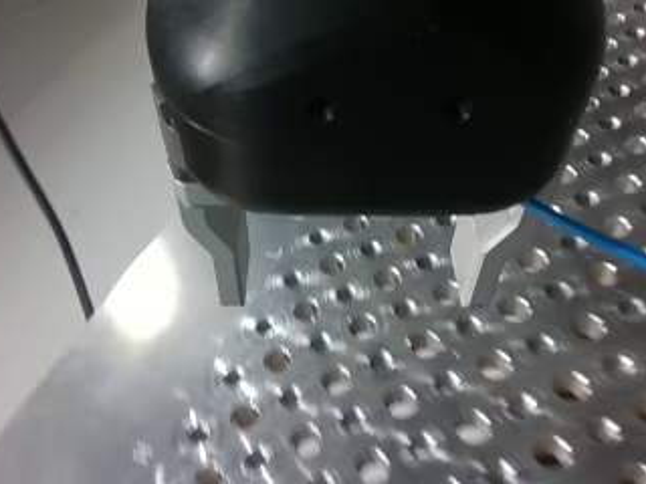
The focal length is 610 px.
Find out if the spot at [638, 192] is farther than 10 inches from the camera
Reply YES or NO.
NO
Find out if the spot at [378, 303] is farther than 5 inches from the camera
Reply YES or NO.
YES
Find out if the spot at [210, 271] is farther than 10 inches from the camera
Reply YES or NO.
NO
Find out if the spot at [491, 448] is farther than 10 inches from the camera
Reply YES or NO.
NO
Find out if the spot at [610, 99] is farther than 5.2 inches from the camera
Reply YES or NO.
YES
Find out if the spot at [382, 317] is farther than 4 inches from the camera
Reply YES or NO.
YES
